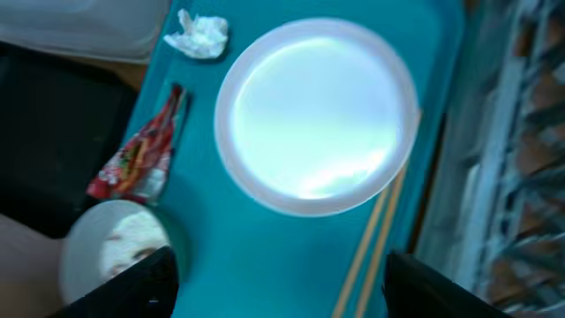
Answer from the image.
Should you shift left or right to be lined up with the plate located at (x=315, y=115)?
right

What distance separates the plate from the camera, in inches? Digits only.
11.2

